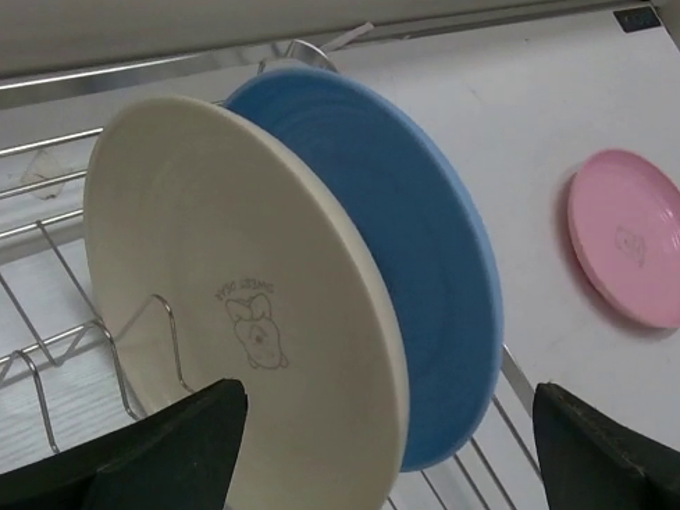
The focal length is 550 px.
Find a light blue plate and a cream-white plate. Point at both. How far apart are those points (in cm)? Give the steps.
Light blue plate: at (402, 192), depth ≈ 21.6 cm
Cream-white plate: at (207, 217), depth ≈ 21.7 cm
Offset across the image ≈ 7.8 cm
Depth offset = 21.7 - 21.6 = 0.1 cm
Distance = √(offset across the image² + depth offset²) = √(7.8² + 0.1²) = 7.8 cm
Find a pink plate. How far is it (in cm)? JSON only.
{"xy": [636, 236], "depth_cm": 59.0}
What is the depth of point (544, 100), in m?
0.59
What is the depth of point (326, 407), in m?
0.21
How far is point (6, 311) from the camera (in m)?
0.29
